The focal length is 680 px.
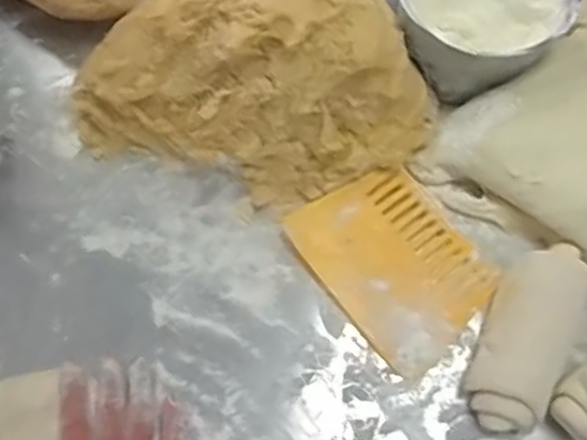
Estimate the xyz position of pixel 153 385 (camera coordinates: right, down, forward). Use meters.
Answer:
(-0.111, 0.132, 0.531)

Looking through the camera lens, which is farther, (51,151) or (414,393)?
(51,151)

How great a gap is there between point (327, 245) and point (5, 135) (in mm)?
325

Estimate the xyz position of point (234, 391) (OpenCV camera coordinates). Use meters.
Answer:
(-0.048, 0.138, 0.539)

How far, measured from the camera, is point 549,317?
0.529 metres

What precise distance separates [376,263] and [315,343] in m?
0.085

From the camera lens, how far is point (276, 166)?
23.38 inches

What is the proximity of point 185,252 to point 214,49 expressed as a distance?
17.4 cm

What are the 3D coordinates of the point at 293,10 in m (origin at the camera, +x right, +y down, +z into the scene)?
(-0.001, -0.166, 0.540)

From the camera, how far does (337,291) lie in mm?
572

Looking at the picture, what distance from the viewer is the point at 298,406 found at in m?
0.537

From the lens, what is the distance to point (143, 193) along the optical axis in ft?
1.998

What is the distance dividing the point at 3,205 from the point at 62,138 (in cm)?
8.3

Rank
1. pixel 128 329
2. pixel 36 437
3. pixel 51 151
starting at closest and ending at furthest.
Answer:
pixel 36 437 < pixel 128 329 < pixel 51 151

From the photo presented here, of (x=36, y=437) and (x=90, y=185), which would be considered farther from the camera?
(x=90, y=185)

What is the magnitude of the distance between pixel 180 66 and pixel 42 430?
0.317 m

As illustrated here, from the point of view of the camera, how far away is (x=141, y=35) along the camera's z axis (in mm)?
583

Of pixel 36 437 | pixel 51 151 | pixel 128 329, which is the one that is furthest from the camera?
pixel 51 151

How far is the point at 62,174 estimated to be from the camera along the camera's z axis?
2.030 feet

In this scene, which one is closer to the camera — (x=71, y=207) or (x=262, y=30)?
(x=262, y=30)

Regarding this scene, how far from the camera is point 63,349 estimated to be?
21.69 inches

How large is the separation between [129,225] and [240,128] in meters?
0.131

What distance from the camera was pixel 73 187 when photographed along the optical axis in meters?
0.613
